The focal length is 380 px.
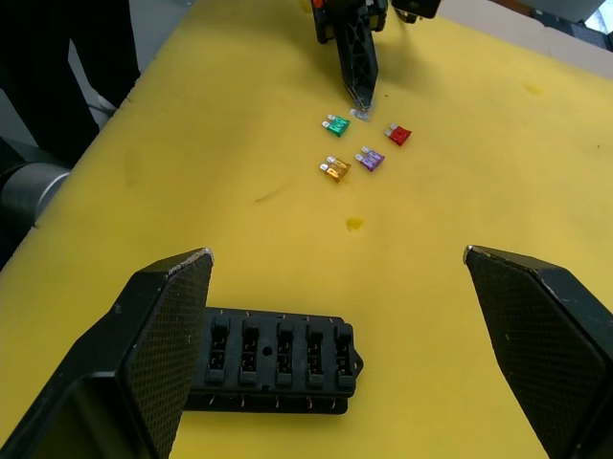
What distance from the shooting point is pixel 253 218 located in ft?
0.801

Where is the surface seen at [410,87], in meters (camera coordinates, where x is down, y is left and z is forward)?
(-0.129, -0.100, 0.347)

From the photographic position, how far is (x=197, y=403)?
0.179m

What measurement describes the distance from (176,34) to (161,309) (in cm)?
31.0

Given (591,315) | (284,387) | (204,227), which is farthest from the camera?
(204,227)

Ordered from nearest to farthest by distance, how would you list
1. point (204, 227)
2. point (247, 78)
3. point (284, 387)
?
point (284, 387), point (204, 227), point (247, 78)

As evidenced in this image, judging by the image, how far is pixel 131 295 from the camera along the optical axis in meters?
0.070

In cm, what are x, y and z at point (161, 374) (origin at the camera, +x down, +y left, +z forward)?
(2.7, 2.6, 6.8)

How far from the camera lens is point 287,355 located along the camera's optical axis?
18.3 centimetres

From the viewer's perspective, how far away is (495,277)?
0.287ft

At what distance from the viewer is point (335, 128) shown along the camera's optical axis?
0.294 meters

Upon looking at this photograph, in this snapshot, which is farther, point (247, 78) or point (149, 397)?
point (247, 78)

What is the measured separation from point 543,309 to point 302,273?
6.73 inches

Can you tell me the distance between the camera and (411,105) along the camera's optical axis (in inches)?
13.20

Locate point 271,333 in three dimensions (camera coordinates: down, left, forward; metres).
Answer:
(0.053, 0.016, 0.186)

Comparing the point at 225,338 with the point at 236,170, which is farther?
the point at 236,170

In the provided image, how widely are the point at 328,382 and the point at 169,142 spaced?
0.612 ft

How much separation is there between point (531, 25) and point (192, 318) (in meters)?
0.609

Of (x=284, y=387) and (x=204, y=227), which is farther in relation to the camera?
(x=204, y=227)

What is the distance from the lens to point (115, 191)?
232 mm

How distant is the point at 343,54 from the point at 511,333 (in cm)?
28.7

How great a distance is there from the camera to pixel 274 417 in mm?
193

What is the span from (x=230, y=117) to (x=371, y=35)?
0.465ft
